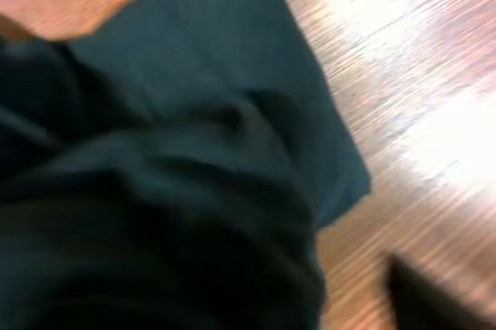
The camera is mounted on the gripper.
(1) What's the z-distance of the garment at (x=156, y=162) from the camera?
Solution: Approx. 13.3 cm.
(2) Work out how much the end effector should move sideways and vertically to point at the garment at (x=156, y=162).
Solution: Left 4.6 cm / up 1.0 cm.
